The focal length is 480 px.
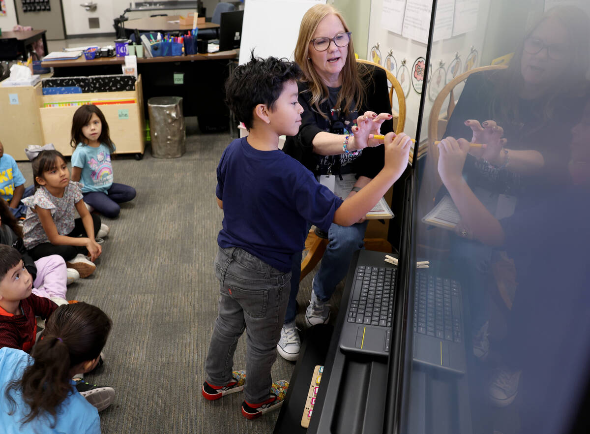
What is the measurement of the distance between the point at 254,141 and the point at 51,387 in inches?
32.7

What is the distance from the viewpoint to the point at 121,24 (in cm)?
613

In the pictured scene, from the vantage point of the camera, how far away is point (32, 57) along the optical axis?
4598 millimetres

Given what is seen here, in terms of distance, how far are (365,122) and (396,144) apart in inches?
10.9

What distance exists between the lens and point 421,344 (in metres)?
0.72

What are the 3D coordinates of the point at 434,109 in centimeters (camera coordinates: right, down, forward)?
(32, -24, 109)

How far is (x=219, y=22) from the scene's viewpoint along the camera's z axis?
596 centimetres

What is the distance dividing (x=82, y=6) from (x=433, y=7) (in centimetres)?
928

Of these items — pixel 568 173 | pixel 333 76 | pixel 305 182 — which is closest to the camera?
pixel 568 173

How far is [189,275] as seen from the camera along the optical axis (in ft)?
8.42

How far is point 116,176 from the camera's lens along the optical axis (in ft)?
12.6

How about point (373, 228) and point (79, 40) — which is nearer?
point (373, 228)

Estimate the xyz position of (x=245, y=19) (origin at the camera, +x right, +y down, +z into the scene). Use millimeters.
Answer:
(-348, -1386, 3379)

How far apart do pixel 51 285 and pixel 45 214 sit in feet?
1.44

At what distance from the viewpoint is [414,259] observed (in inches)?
40.3

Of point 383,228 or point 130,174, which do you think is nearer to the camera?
point 383,228

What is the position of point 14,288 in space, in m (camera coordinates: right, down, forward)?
(-0.94, 0.24, 1.61)

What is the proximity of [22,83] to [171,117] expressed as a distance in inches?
46.0

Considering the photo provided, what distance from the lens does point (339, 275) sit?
1984mm

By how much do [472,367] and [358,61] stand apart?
1.75 metres

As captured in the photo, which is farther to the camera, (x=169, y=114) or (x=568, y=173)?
(x=169, y=114)

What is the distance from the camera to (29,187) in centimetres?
302

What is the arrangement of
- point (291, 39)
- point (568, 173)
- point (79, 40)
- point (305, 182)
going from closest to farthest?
1. point (568, 173)
2. point (305, 182)
3. point (291, 39)
4. point (79, 40)
